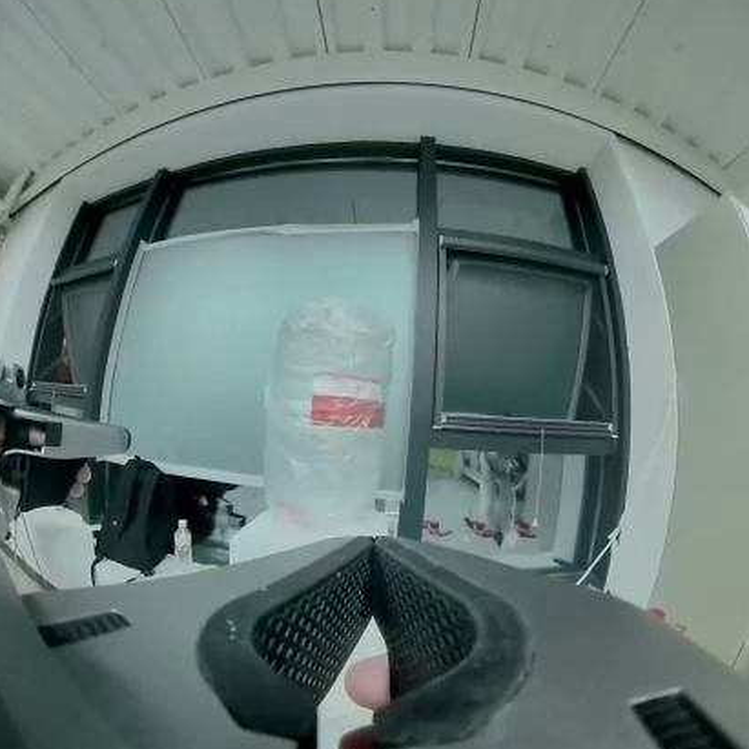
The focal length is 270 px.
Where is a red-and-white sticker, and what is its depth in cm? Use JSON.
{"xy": [341, 400], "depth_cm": 51.1}
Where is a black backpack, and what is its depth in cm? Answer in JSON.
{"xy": [139, 527], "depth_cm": 91.2}
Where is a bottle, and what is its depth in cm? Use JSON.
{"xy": [183, 543], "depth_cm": 97.0}
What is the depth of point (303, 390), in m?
0.510
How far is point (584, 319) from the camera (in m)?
1.135
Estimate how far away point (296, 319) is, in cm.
53.2
